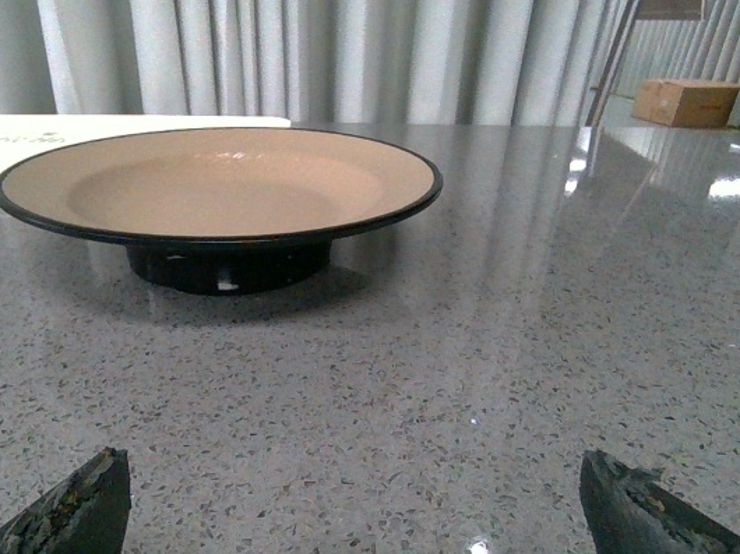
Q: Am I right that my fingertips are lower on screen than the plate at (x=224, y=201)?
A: yes
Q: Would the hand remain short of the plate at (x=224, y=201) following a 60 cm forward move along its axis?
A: no
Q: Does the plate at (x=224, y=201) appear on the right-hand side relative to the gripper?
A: no
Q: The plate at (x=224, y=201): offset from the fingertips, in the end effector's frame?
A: 5.4 cm left, 2.7 cm down, 26.3 cm forward
